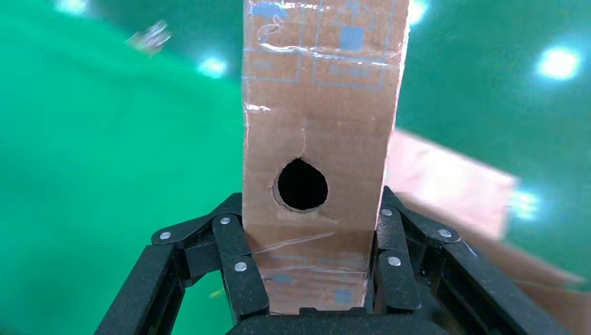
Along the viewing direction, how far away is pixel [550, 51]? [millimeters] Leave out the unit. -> 544
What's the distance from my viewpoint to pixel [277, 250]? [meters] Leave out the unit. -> 0.113
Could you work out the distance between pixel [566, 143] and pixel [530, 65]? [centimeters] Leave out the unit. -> 15.1
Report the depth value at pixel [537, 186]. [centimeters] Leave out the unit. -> 51.5
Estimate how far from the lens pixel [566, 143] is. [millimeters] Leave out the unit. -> 524
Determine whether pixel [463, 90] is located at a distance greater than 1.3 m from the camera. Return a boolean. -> false
